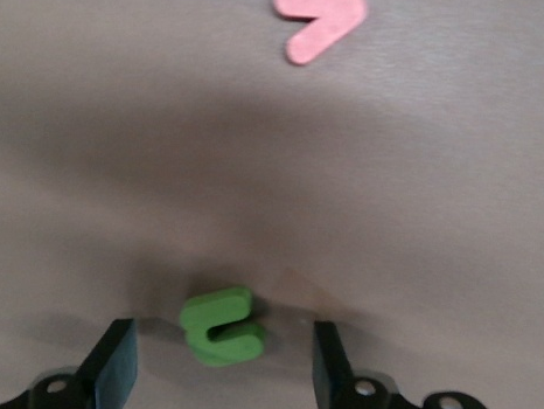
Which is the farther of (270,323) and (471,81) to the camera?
(270,323)

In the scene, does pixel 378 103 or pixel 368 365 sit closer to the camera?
pixel 378 103

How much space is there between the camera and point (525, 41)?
5.25 inches

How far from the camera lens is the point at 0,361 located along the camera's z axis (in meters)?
0.163

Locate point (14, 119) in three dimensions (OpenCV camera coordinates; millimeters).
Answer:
(-83, -27, 141)

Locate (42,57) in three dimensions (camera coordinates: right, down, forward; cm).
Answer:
(-7.2, -4.6, 13.6)

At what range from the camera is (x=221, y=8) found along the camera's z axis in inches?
5.19

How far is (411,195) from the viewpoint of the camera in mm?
146

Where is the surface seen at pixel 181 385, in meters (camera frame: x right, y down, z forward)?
(-0.033, 0.064, 0.164)

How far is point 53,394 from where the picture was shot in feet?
0.363

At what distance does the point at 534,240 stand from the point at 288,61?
0.320 ft

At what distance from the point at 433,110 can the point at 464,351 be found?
3.27 inches

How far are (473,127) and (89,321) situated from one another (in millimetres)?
143

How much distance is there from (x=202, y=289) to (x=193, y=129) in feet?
0.178

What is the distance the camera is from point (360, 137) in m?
0.141

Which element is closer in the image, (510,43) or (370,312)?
(510,43)

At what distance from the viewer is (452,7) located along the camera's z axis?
0.131 m

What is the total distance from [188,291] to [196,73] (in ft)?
0.239

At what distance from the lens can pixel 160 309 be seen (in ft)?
0.515

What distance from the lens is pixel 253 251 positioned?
0.151 m
